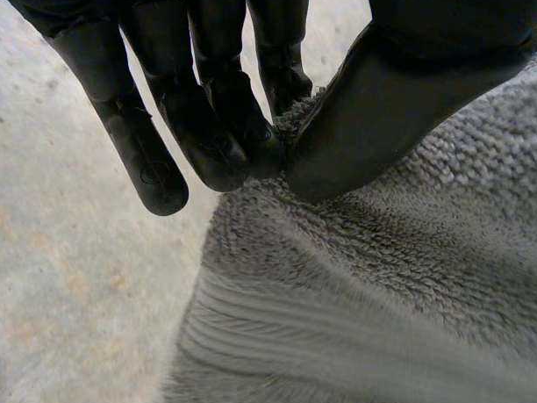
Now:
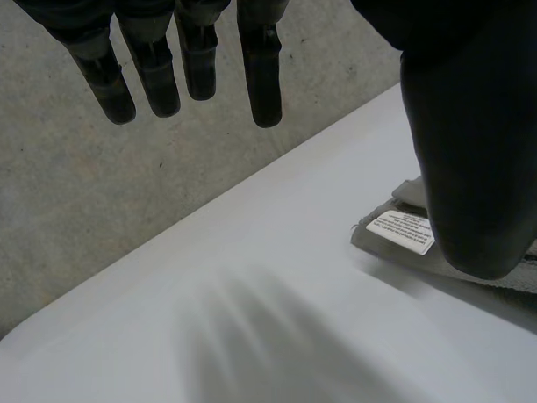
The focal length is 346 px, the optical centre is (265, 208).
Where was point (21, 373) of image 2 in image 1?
out of view
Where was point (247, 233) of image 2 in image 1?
out of view
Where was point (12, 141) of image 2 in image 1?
out of view
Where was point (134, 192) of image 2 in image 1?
out of view
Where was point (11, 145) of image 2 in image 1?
out of view
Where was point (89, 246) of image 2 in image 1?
out of view
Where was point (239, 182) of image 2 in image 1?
out of view
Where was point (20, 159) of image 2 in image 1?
out of view
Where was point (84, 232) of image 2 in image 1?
out of view
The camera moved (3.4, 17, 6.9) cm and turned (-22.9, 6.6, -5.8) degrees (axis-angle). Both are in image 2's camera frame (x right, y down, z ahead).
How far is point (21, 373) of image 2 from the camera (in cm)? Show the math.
Match in image 1: out of view, so can't triangulate
Depth by eye ≈ 39.3 cm
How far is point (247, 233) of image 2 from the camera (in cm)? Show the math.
Match in image 1: out of view, so can't triangulate
Depth by eye ≈ 43.1 cm
